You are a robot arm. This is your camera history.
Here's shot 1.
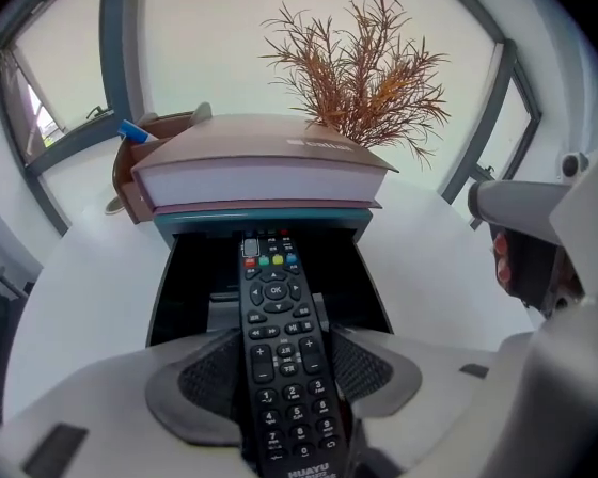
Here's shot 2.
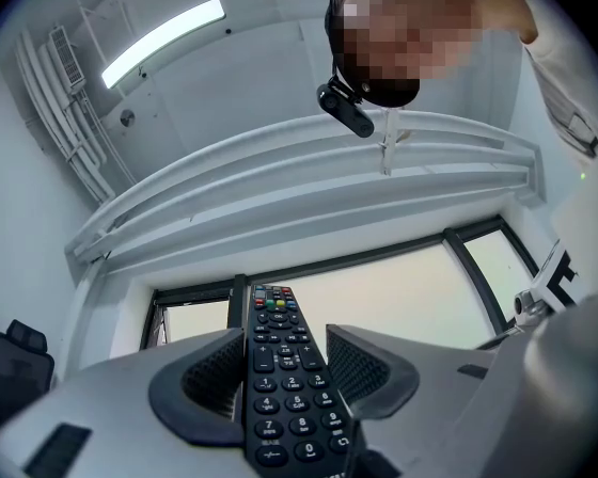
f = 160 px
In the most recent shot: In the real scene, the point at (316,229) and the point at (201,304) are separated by 106 cm, point to point.
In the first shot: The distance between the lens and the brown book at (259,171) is 8 cm.
